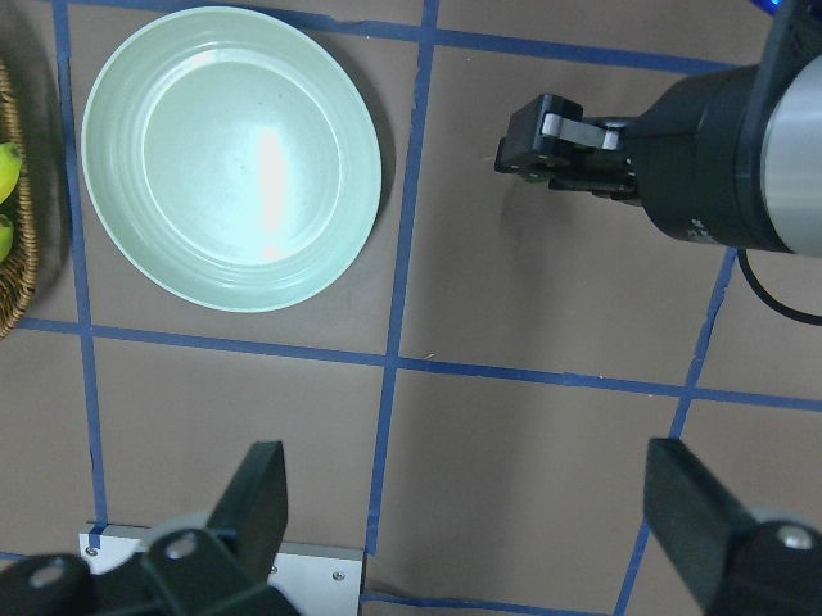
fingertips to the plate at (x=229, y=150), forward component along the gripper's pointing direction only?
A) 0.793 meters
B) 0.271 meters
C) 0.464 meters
B
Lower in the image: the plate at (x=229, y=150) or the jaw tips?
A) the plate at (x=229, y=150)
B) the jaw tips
B
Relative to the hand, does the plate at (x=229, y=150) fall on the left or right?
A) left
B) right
A
